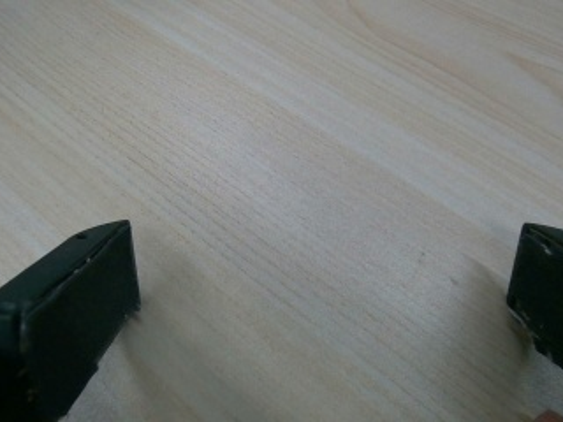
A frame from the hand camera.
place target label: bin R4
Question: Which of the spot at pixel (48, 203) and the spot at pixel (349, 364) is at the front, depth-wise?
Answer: spot at pixel (349, 364)

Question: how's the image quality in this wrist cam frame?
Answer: It's a bit soft and grainy, with dim, cool-toned lighting.

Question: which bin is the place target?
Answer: The place target is bin R4.

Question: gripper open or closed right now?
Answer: It's open, with the two fingers well apart.

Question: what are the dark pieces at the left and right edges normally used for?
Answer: They look like gripper fingers, which are used to grasp and hold objects.

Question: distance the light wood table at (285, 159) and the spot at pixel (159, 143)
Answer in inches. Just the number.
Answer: 1.9

